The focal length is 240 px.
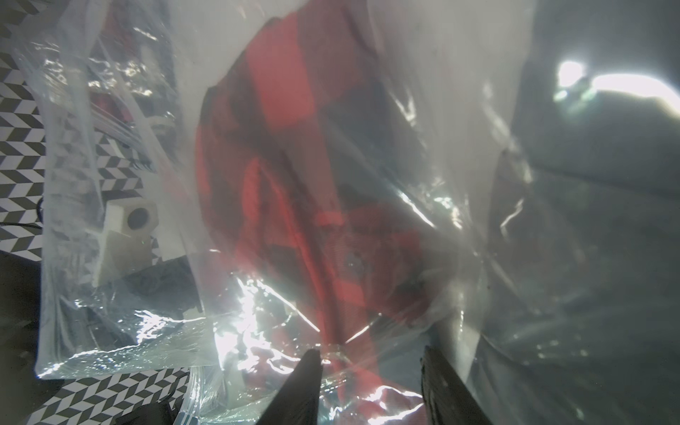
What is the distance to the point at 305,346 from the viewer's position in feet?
0.476

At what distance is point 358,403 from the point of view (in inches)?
4.93

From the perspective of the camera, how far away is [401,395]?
11.7 cm

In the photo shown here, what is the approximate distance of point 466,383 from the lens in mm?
96

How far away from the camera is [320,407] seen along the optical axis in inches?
5.21

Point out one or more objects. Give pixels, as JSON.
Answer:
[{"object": "plaid cloth", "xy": [294, 165]}]

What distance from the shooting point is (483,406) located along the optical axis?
0.313 ft

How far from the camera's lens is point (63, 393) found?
0.390 meters
